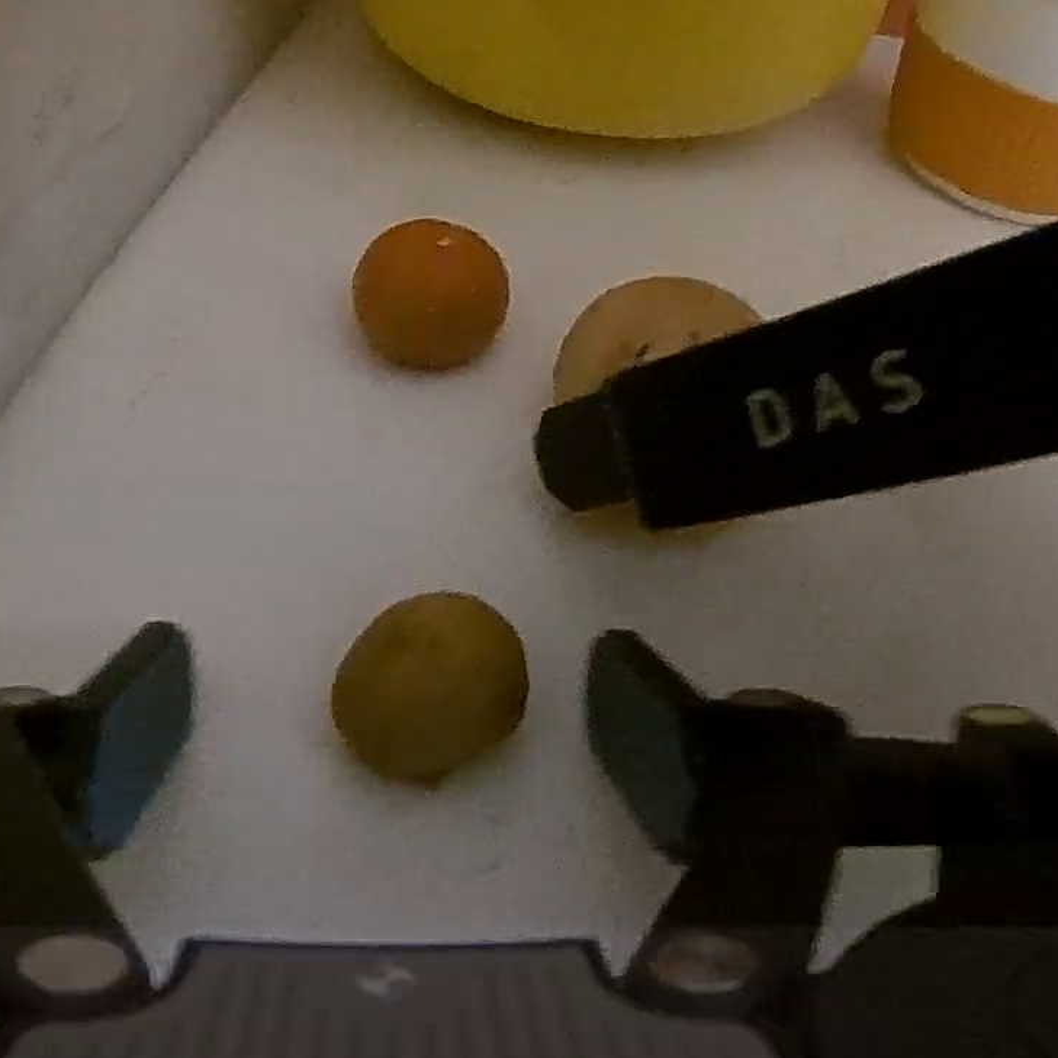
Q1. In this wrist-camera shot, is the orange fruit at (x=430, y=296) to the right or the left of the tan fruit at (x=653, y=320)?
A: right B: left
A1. B

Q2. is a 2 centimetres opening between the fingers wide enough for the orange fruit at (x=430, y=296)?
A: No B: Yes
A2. A

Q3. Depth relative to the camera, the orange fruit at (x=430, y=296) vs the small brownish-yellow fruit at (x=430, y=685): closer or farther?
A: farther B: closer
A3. A

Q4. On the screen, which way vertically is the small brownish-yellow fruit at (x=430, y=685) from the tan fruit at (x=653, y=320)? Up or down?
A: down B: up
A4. A

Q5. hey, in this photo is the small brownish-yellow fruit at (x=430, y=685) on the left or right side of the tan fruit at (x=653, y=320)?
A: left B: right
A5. A

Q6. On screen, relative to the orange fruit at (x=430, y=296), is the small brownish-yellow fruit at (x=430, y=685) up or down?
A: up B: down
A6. B

